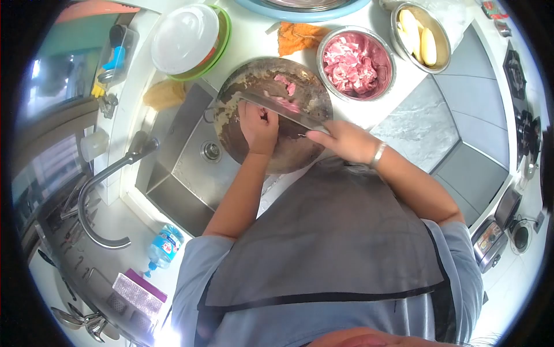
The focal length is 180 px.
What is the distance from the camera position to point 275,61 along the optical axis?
1.125 ft

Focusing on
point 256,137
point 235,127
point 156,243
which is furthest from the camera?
point 156,243

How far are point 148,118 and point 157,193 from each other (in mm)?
513

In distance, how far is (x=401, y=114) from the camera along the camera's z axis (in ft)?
3.676

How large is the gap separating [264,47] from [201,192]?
29.23 inches

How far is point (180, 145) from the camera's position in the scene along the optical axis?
71.5 centimetres

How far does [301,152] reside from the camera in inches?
16.68

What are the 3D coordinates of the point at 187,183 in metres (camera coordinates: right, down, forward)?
(-0.505, 0.064, 0.831)

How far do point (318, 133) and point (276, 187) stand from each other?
0.251m

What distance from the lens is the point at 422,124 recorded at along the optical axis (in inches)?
43.80

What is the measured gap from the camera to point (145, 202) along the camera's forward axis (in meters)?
0.650

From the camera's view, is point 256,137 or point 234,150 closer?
point 256,137

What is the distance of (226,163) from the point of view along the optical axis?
0.773 meters

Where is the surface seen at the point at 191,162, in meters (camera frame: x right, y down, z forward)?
(-0.446, -0.043, 0.775)

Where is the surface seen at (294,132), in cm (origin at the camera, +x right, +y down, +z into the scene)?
(2.4, -9.3, 41.9)

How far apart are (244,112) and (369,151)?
0.833 feet

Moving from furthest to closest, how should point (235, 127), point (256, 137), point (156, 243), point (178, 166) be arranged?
point (178, 166)
point (156, 243)
point (235, 127)
point (256, 137)

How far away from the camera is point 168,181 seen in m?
0.803

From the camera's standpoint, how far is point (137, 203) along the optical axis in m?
0.648

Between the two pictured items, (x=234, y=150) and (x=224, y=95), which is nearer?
(x=224, y=95)

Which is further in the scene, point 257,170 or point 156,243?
point 156,243

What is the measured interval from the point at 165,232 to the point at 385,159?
835 millimetres

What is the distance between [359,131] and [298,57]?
0.794 feet
